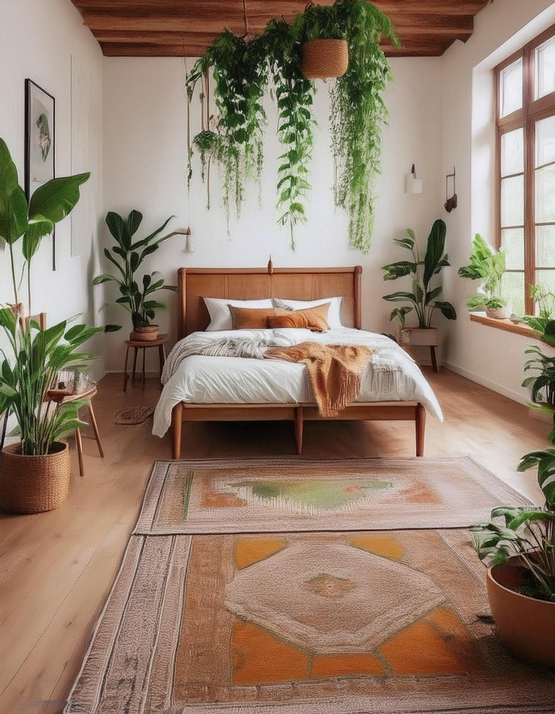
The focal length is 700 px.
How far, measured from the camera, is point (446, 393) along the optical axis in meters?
5.95

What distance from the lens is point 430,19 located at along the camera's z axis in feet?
20.2

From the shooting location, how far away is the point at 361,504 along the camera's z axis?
3.33m

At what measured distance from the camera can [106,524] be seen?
3.11 meters

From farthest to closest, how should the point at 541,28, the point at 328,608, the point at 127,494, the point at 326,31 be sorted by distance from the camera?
the point at 541,28, the point at 127,494, the point at 326,31, the point at 328,608

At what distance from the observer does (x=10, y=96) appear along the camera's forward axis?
4199 millimetres

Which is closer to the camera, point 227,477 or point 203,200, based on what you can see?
point 227,477

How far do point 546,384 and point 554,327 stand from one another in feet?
4.55

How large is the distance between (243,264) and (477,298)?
234cm

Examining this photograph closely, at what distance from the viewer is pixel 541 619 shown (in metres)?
1.89

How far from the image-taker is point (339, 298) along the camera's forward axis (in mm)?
6750

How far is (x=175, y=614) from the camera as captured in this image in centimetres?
230

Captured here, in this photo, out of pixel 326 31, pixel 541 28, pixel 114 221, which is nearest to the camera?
pixel 326 31

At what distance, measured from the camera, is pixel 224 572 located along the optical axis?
2.61 m

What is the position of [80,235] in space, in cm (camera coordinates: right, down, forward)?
(-170, -105, 609)

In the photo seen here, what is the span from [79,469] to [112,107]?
4350mm

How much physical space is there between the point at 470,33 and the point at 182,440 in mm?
4532

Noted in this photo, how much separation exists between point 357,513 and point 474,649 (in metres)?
1.16

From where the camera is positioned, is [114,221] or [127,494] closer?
[127,494]

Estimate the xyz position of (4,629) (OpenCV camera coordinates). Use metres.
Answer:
(-0.85, 0.85, 2.20)

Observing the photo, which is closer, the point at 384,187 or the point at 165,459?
the point at 165,459

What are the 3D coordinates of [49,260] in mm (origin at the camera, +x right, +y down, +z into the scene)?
(-1654, -698, 5102)

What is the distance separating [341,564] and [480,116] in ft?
16.7
